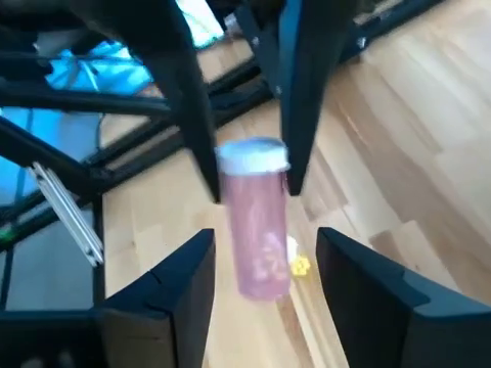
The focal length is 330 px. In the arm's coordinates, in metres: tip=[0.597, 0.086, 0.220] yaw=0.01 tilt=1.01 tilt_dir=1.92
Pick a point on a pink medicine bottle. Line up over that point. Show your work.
Pink medicine bottle: pixel (256, 230)
Where the gripper would land: (375, 331)
Gap right in the picture ≈ -0.010 m
Gap up in the picture ≈ 0.009 m
Picture right, in the arm's axes = (cos(yaw), sin(yaw)) = (cos(0.01), sin(0.01)) = (1.000, 0.010)
Picture up, in the arm's axes = (-sin(yaw), cos(yaw)) = (-0.010, 1.000)
Move = gap right × picture right + gap up × picture up = -0.010 × (1.000, 0.010) + 0.009 × (-0.010, 1.000) = (-0.010, 0.009) m
Goal = tip + move = (0.597, 0.086) + (-0.010, 0.009) = (0.587, 0.095) m
Distance to move = √((-0.010)² + 0.009²) = 0.013 m
Lined up already (within 0.02 m)? 0.013 < 0.02, so yes
